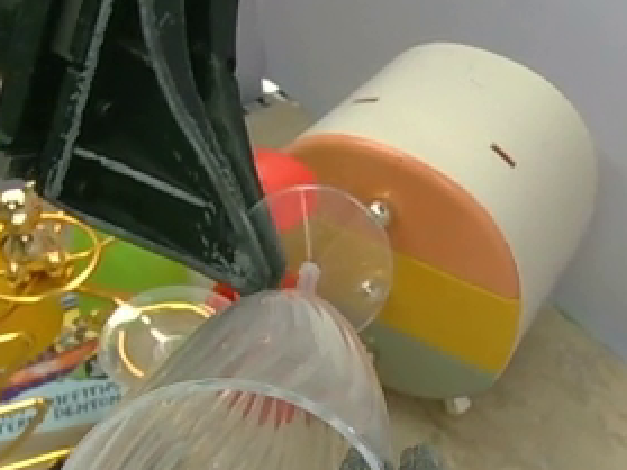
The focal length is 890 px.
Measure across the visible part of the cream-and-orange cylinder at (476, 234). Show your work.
Real size ≈ 25.1 cm
Edge pixels: (404, 52), (518, 339)
Size in pixels = √((518 - 404)² + (339 - 52)²) = 309 px
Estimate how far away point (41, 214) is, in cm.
47.4
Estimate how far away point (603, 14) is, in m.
0.695
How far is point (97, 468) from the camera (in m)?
0.164
